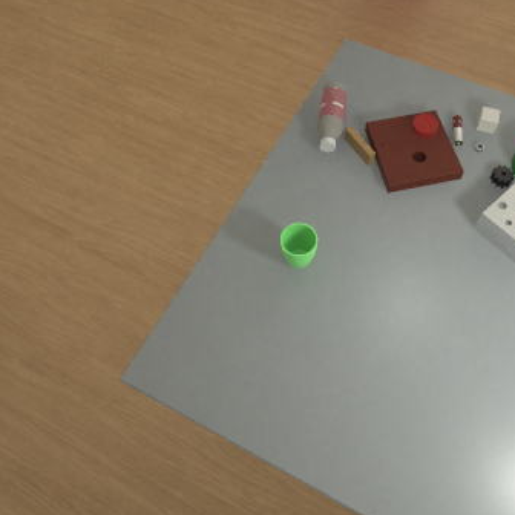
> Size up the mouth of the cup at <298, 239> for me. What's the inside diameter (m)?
0.056 meters
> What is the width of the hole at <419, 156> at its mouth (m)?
0.027 meters
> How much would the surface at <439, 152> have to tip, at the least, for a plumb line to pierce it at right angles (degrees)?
0 degrees
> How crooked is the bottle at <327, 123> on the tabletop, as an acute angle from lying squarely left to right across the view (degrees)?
80 degrees
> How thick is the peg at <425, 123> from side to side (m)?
0.049 meters
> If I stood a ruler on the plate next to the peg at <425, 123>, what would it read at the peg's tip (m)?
0.015 meters
